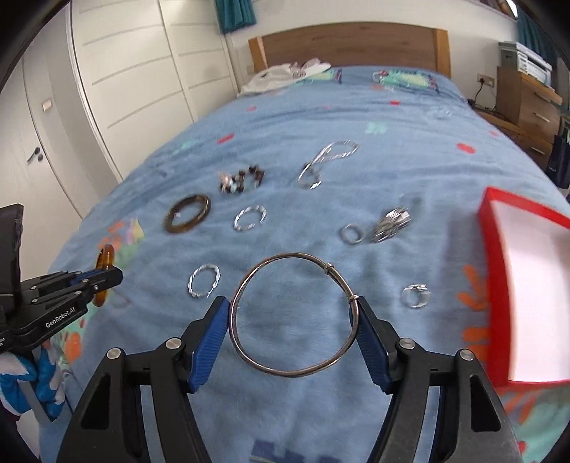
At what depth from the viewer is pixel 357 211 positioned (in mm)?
225

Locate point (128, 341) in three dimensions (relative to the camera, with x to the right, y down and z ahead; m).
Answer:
(-0.172, 0.105, 0.169)

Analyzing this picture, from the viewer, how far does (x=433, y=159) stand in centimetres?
28.0

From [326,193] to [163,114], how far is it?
1.39 m

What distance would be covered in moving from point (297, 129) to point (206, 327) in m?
0.45

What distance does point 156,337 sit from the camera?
0.17m

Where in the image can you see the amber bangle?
(104,262)

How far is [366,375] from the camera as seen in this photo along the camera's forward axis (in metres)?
0.12

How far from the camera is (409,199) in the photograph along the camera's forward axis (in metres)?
0.22

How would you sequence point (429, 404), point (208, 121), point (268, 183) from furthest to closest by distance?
point (208, 121), point (268, 183), point (429, 404)

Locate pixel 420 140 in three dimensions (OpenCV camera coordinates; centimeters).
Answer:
(25.2, -19.7, 33.7)

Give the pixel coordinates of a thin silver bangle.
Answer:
(285, 256)

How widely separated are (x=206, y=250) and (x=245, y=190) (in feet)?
0.36

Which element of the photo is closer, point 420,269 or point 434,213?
point 420,269

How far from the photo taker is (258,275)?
0.20m

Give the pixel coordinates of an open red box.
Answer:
[492, 256]

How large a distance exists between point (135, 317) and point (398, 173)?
37.4cm

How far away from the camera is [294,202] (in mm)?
254

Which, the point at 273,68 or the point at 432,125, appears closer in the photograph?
the point at 432,125

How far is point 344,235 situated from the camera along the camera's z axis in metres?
0.20
